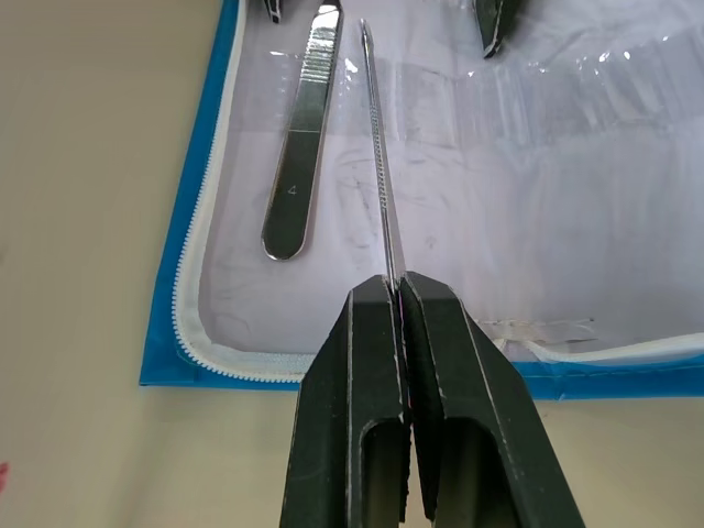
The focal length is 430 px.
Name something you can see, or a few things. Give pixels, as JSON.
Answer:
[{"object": "thin wire-like probe", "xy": [377, 154]}]

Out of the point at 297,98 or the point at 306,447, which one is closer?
the point at 306,447

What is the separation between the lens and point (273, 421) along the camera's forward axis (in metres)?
0.096

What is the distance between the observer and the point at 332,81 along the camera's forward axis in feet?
0.443

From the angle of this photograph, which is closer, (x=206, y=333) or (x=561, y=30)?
(x=206, y=333)

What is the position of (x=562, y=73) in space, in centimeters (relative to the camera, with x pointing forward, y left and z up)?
(14.9, -7.4, 6.6)

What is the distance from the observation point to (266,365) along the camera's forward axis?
10.0 centimetres

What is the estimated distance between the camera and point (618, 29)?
0.160m

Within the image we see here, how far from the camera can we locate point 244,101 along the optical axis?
0.417 feet

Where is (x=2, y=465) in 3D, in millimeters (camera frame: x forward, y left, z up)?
(87, 72, -42)

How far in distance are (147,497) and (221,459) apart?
0.053ft

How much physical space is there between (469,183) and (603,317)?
0.170 ft

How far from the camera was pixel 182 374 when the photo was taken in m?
0.098

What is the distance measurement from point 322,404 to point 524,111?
0.121m

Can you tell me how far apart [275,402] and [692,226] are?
13.1 centimetres

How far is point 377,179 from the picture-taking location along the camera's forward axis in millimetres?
122

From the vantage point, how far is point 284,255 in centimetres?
11.1
